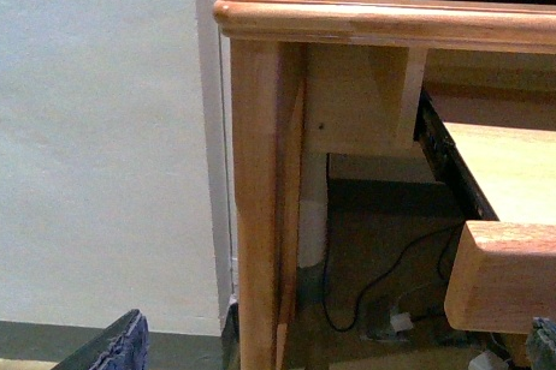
<question>What's the approach distance from the fingertips to the desk leg at (266, 69)?</question>
<answer>About 29.6 cm, forward only.</answer>
<question>Compared with the jaws, is the desk leg at (266, 69) on the left or the right?</question>
<answer>Left for the desk leg at (266, 69).</answer>
